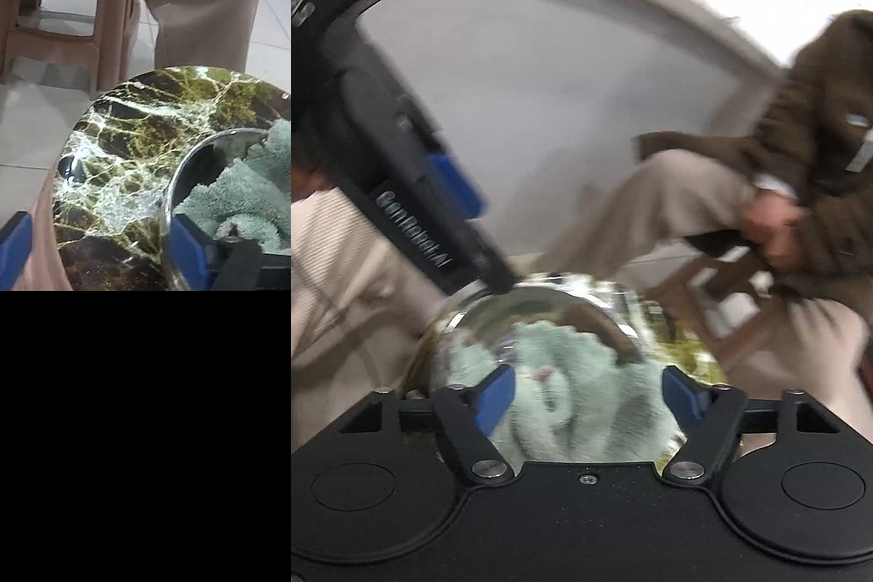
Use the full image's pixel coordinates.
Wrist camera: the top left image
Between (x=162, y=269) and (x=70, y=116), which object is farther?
(x=70, y=116)

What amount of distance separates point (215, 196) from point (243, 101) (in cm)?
17.3

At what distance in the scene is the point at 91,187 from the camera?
0.842 ft

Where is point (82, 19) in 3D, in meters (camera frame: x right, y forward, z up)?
(-0.194, 1.141, 0.396)

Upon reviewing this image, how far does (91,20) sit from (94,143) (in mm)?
955

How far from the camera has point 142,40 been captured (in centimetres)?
113.8

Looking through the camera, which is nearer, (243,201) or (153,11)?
(243,201)

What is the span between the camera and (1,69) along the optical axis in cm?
90.5

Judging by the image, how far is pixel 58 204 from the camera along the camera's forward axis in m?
0.245

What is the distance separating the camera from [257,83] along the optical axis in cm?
37.0

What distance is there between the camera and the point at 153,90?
1.073 ft

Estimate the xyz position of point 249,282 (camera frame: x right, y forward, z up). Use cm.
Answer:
(2.4, 8.0, -3.1)

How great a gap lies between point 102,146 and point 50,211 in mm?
64

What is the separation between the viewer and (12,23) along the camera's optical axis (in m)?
0.824

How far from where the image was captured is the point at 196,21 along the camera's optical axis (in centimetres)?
57.9

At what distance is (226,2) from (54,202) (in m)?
0.442

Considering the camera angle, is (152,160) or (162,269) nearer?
(162,269)

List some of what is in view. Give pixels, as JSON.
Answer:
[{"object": "plastic stool", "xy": [57, 23]}, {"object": "shiny steel bowl", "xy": [174, 178]}]
